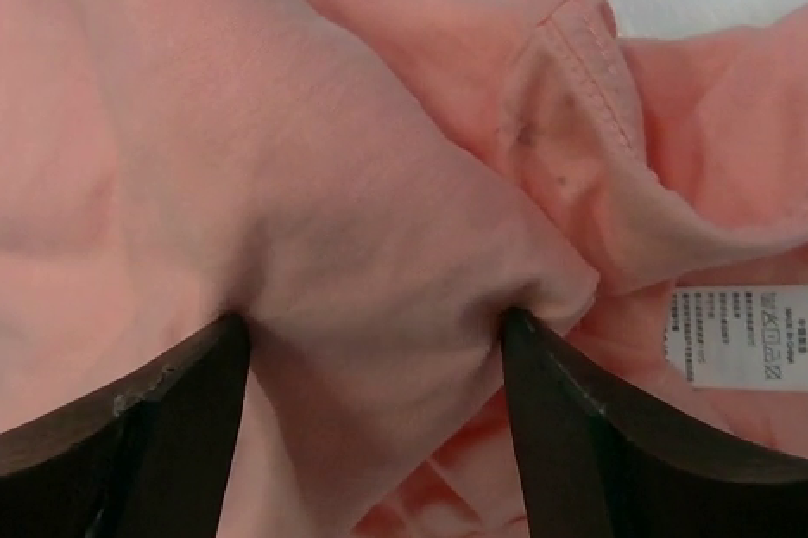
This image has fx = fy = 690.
> The white neck tag at (753, 335) lands on which side, right or left, if the image is flipped side-to-side?
Left
> If the white neck tag at (753, 335) were pushed a little toward the left edge of the frame, would it get farther from the centre?
No
> If I push the pink shirt at (189, 131) from its right side, will it move toward the centre or away from the centre of the photo?
Away from the centre
